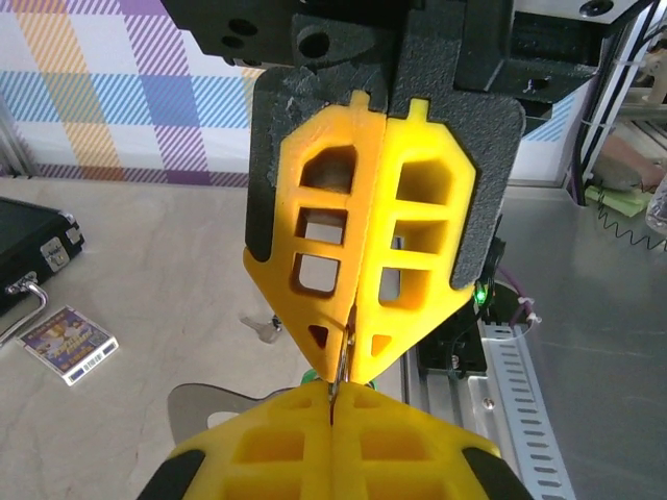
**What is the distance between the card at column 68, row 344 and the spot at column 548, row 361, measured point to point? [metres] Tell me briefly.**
0.511 m or so.

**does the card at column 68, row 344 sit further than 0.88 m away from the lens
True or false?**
false

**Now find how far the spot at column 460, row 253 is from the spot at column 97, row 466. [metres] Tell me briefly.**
Just about 0.397 m.

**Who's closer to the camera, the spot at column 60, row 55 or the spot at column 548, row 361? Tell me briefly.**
Should be the spot at column 548, row 361.

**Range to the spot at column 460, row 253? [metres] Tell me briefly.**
Looks like 0.087 m.

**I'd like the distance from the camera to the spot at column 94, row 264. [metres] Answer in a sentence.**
It's roughly 0.555 m from the lens.

